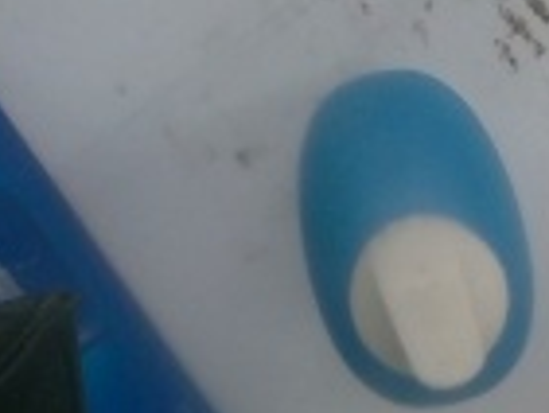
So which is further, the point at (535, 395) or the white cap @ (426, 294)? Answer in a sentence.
I think the point at (535, 395).
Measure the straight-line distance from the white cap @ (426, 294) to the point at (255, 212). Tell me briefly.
roughly 20.4 cm
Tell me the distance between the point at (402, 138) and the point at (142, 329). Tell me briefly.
19.2 cm
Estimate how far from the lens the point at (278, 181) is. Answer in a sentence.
Its depth is about 36.4 cm.
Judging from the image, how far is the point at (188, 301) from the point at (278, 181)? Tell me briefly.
Looks like 6.6 cm.
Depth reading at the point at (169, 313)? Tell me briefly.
Estimated at 37.4 cm.
